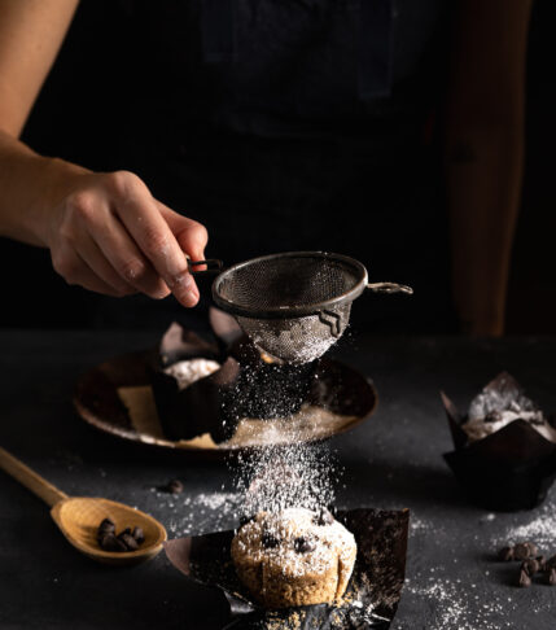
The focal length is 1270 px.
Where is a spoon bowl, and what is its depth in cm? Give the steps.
Pixel: (90, 520)
Endpoints: (51, 512), (161, 545)
Span in the image = sqrt((161 - 51)^2 + (545 - 512)^2) = 115 px
Physical span ≈ 6.3 cm
Depth = focal length * physical span / span in the image = 1270 * 6.3 / 115 = 69.6 cm
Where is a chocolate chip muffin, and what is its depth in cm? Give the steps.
Pixel: (294, 558)
Endpoints: (232, 555), (354, 559)
Span in the image = sqrt((354 - 232)^2 + (559 - 555)^2) = 122 px
Physical span ≈ 6.2 cm
Depth = focal length * physical span / span in the image = 1270 * 6.2 / 122 = 64.5 cm
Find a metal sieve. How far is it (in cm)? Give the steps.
Pixel: (296, 301)
Endpoints: (220, 306), (410, 291)
Span in the image = sqrt((410 - 220)^2 + (306 - 291)^2) = 191 px
Physical span ≈ 10.5 cm
Depth = focal length * physical span / span in the image = 1270 * 10.5 / 191 = 69.8 cm
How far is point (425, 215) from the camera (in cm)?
103.7
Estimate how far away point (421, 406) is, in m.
0.835
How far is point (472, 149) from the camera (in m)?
1.029
